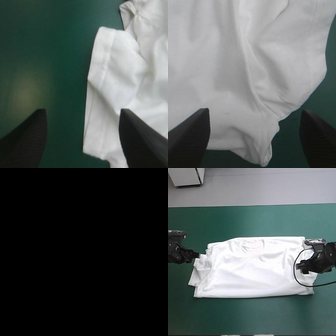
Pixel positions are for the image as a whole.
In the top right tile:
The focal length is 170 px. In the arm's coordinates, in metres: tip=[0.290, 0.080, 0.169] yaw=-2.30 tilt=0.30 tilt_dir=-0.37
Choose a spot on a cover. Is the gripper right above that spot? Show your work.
Cover: at (218, 77)
Spot straight below the gripper: (261, 97)
Gap right in the image ≈ -0.053 m
Gap up in the image ≈ 0.022 m
Image right, in the arm's axes = (cos(yaw), sin(yaw)) = (cos(-2.30), sin(-2.30)) = (-0.666, -0.746)
Image up, in the arm's axes = (-sin(yaw), cos(yaw)) = (0.746, -0.666)
Move = gap right × image right + gap up × image up = -0.053 × (-0.666, -0.746) + 0.022 × (0.746, -0.666) = (0.052, 0.025) m
New position = tip + move = (0.290, 0.080) + (0.052, 0.025) = (0.342, 0.105) m
Distance to move = √(0.052² + 0.025²) = 0.058 m
Lined up (within 0.02 m)? 0.058 ≥ 0.02, so no
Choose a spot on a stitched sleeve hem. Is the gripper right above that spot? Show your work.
Stitched sleeve hem: at (316, 70)
Spot straight below the gripper: (261, 97)
Gap right in the image ≈ 0.062 m
Gap up in the image ≈ 0.034 m
Image right, in the arm's axes = (cos(yaw), sin(yaw)) = (cos(-2.30), sin(-2.30)) = (-0.666, -0.746)
Image up, in the arm's axes = (-sin(yaw), cos(yaw)) = (0.746, -0.666)
Move = gap right × image right + gap up × image up = 0.062 × (-0.666, -0.746) + 0.034 × (0.746, -0.666) = (-0.016, -0.069) m
New position = tip + move = (0.290, 0.080) + (-0.016, -0.069) = (0.274, 0.011) m
Distance to move = √((-0.016)² + (-0.069)²) = 0.071 m
Lined up (within 0.02 m)? 0.071 ≥ 0.02, so no
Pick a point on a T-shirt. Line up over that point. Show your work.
T-shirt: at (211, 52)
Spot straight below the gripper: (261, 97)
Gap right in the image ≈ -0.062 m
Gap up in the image ≈ 0.051 m
Image right, in the arm's axes = (cos(yaw), sin(yaw)) = (cos(-2.30), sin(-2.30)) = (-0.666, -0.746)
Image up, in the arm's axes = (-sin(yaw), cos(yaw)) = (0.746, -0.666)
Move = gap right × image right + gap up × image up = -0.062 × (-0.666, -0.746) + 0.051 × (0.746, -0.666) = (0.079, 0.012) m
New position = tip + move = (0.290, 0.080) + (0.079, 0.012) = (0.369, 0.092) m
Distance to move = √(0.079² + 0.012²) = 0.080 m
Lined up to begin with (within 0.02 m)? 0.080 ≥ 0.02, so no
